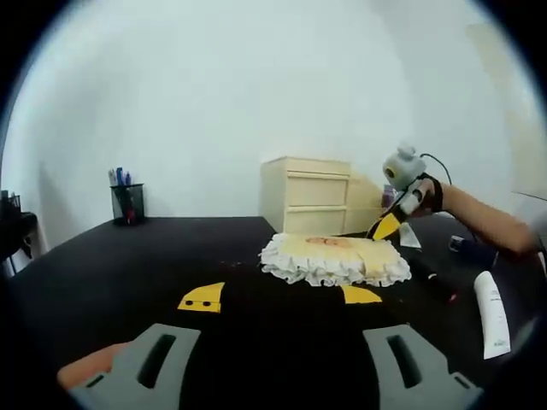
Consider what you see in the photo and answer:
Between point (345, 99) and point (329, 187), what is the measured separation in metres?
0.423

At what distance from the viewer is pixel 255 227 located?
39.3cm

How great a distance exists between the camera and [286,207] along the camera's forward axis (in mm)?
311

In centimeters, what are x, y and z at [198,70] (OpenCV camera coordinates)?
(-23.7, -40.6, 39.8)

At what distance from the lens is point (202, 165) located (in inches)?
17.84

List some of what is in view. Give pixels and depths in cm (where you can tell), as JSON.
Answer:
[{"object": "black table", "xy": [171, 256], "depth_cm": 21.6}, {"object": "cream drawer cabinet", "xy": [306, 195], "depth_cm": 31.8}, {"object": "black mesh pen holder", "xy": [126, 202]}, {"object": "frilly yellow cushion", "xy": [333, 260], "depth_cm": 18.8}, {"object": "white cosmetic tube", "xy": [491, 313]}]

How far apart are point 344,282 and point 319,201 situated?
0.593ft

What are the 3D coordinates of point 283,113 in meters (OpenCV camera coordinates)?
(0.019, -0.271, 0.488)

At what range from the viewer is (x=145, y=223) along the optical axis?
0.361 meters

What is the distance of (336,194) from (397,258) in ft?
0.577

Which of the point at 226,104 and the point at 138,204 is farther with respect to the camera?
the point at 226,104

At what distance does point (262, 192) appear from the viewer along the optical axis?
1.557 feet

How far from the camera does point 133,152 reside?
1.266ft

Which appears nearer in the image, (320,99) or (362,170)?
(320,99)

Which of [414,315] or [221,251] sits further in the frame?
[221,251]

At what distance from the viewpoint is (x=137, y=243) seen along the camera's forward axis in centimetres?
24.0

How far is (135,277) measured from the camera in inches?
5.76

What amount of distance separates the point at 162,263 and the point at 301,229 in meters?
0.235
